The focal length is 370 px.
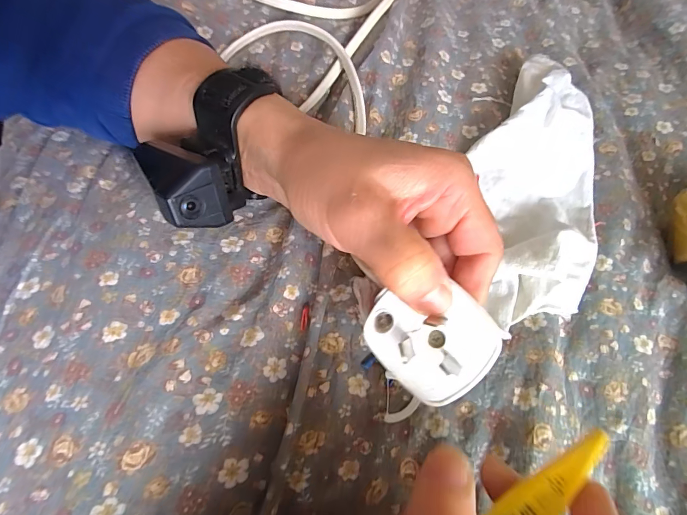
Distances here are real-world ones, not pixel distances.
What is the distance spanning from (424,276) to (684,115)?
0.316m

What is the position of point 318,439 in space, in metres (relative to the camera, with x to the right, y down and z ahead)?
(-0.012, 0.089, 0.180)

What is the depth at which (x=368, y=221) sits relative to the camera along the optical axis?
0.142 metres

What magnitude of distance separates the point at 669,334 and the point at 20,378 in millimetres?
362

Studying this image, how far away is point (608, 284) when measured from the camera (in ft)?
0.736

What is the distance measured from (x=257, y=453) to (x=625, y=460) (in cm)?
18.7

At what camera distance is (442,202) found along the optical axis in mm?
160

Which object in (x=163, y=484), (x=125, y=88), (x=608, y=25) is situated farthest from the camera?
(x=608, y=25)

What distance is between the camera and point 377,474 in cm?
18.0

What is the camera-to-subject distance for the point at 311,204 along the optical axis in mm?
158

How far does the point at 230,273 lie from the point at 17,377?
4.48 inches

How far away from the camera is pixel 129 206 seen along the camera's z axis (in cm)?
23.7

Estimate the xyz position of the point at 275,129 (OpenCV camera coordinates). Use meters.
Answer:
(-0.032, -0.062, 0.183)

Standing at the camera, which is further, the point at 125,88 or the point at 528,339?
the point at 125,88

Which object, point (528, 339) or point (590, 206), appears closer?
point (528, 339)

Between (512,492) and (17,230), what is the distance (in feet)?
1.011

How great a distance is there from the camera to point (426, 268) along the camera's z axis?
0.136 metres

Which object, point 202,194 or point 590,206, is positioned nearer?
point 202,194

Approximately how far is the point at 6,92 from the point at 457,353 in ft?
1.010

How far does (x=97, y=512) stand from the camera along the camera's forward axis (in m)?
0.162

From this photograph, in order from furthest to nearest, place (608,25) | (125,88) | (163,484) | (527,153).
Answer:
(608,25), (527,153), (125,88), (163,484)

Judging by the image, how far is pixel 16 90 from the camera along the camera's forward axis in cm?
24.1

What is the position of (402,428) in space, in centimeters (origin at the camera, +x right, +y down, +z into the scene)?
(3.1, 8.8, 19.0)
